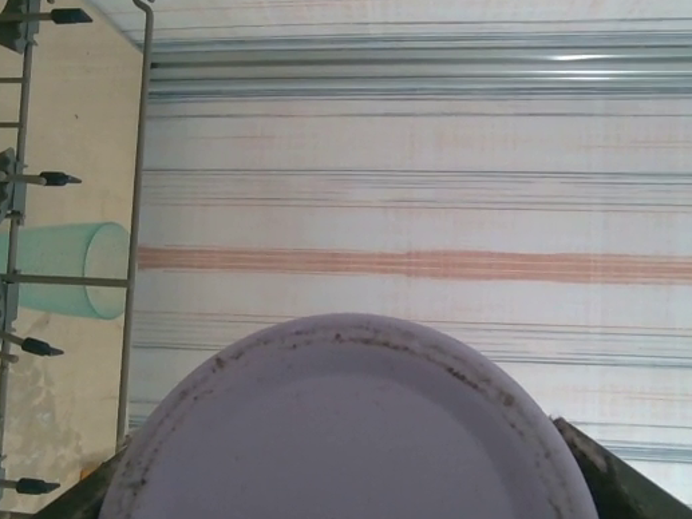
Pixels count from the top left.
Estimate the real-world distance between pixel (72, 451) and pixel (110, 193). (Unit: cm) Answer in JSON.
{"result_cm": 27.5}
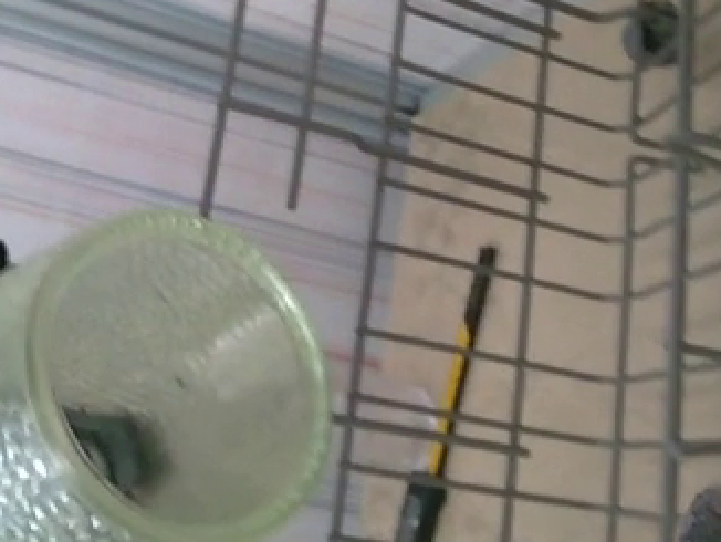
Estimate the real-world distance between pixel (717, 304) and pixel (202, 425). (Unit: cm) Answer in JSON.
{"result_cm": 31.8}
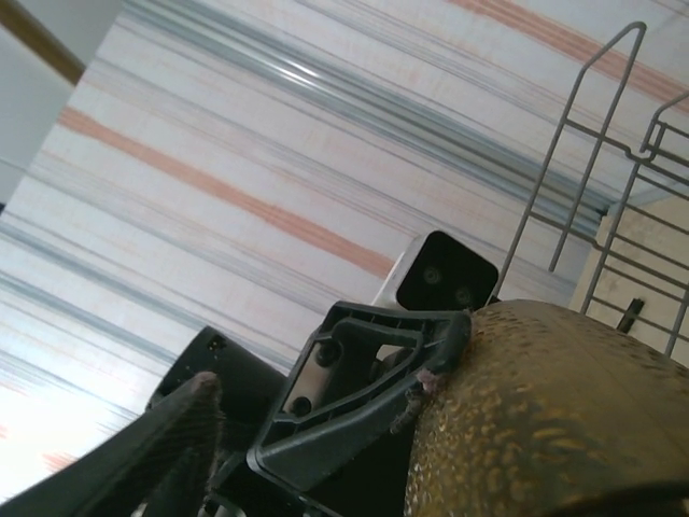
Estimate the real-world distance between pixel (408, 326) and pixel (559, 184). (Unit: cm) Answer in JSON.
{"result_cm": 71.9}
